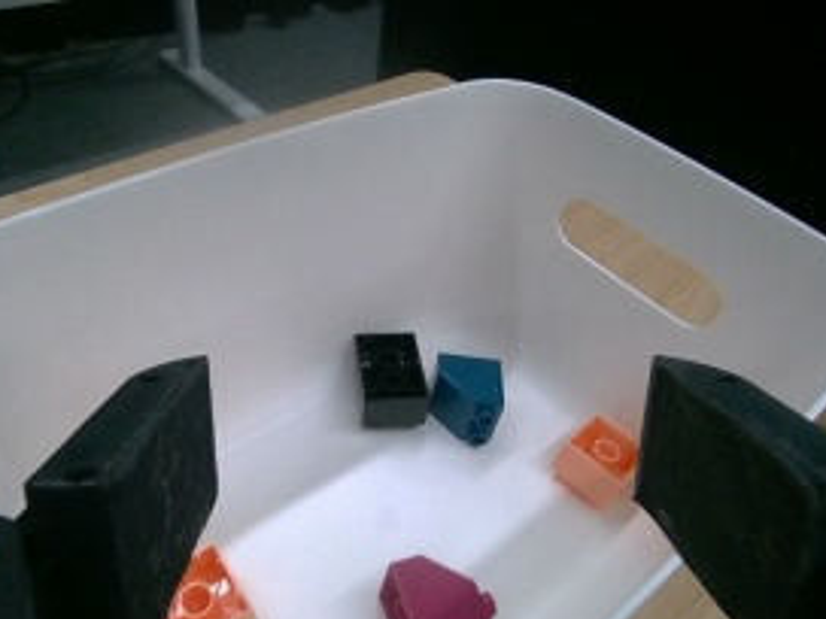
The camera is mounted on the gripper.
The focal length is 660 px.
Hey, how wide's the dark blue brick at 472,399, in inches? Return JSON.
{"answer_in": 1.4}
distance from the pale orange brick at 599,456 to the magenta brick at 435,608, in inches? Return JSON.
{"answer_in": 4.6}
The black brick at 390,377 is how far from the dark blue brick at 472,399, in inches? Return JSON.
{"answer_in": 1.6}
